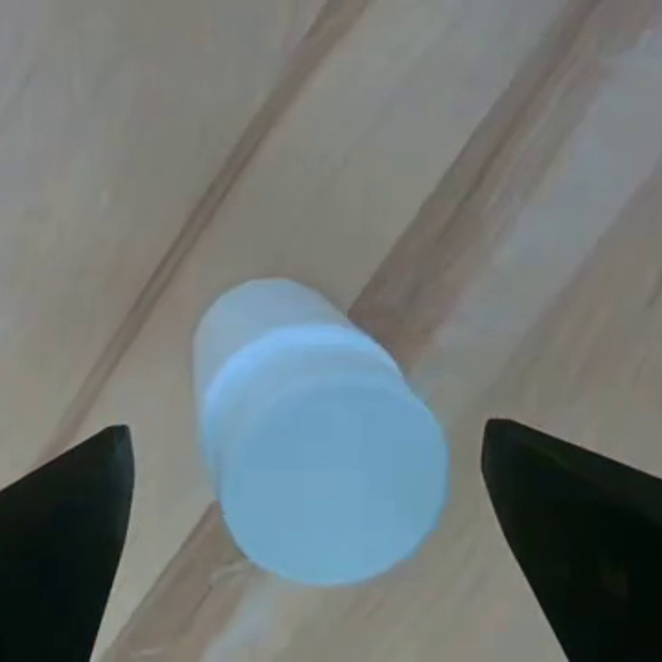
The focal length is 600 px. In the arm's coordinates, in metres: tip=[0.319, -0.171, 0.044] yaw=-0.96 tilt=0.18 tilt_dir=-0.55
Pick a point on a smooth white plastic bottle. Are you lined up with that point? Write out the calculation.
Smooth white plastic bottle: at (324, 449)
Spot straight below the gripper: (304, 440)
Gap right in the picture ≈ -0.002 m
Gap up in the picture ≈ 0.009 m
Picture right, in the arm's axes = (cos(yaw), sin(yaw)) = (cos(-0.96), sin(-0.96)) = (0.574, -0.819)
Picture up, in the arm's axes = (-sin(yaw), cos(yaw)) = (0.819, 0.574)
Move = gap right · picture right + gap up · picture up = -0.002 · (0.574, -0.819) + 0.009 · (0.819, 0.574) = (0.006, 0.007) m
Goal = tip + move = (0.319, -0.171) + (0.006, 0.007) = (0.325, -0.164) m
Length of the move = √(0.006² + 0.007²) = 0.009 m
Lined up (within 0.02 m)? 0.009 < 0.02, so yes
